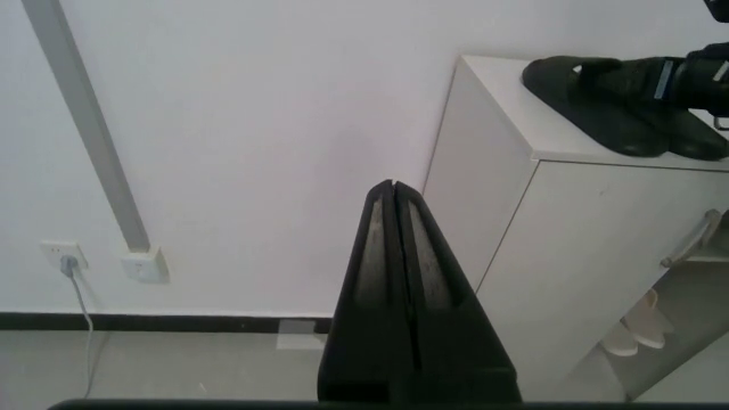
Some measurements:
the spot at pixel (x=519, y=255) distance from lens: 478 millimetres.
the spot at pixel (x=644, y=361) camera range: 844 millimetres.
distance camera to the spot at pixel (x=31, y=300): 929 millimetres.
